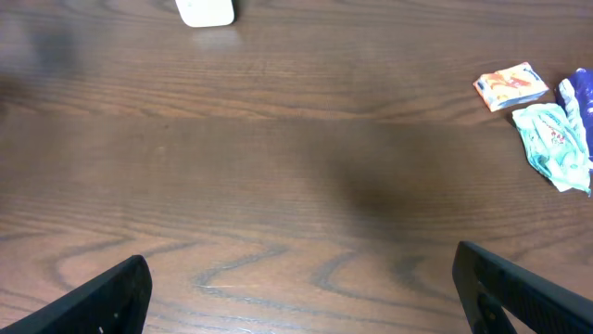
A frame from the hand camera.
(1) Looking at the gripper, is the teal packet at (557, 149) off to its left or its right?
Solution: right
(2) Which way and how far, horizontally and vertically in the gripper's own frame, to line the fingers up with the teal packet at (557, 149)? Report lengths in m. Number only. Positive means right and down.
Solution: 0.313, 0.060
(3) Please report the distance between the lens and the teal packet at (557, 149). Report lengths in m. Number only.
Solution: 0.356
